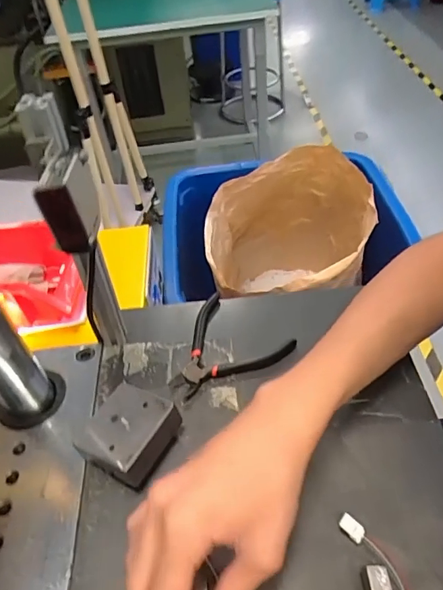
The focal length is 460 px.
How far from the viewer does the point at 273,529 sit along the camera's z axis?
0.26m

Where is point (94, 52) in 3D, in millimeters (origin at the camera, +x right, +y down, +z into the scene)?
(-432, -827, 1551)

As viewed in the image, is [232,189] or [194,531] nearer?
[194,531]

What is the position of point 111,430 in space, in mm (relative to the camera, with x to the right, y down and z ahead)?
(-87, 108, 364)

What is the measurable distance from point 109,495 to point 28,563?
0.228 ft

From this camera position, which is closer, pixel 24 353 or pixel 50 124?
pixel 50 124

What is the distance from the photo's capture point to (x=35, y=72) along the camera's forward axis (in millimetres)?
2218

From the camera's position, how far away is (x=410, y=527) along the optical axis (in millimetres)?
335

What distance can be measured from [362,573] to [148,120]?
8.366ft

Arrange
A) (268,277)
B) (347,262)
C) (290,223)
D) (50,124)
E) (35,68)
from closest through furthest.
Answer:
(50,124)
(347,262)
(290,223)
(268,277)
(35,68)

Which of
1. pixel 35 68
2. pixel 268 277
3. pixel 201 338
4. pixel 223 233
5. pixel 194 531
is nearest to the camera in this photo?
pixel 194 531

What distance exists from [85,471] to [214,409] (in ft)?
0.39

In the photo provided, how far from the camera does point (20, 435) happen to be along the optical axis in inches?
15.90

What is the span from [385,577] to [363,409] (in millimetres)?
131

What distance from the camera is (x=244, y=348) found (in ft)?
1.72

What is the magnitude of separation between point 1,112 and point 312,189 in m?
2.11

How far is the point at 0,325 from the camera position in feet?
1.18

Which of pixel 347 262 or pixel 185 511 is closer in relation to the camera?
pixel 185 511

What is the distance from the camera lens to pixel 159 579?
0.819 feet

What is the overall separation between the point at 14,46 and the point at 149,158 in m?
0.78

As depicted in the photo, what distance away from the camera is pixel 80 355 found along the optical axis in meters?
0.46

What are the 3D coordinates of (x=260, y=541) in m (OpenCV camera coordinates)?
(0.022, 0.138, 0.257)

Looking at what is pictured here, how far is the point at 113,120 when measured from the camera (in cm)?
172.7
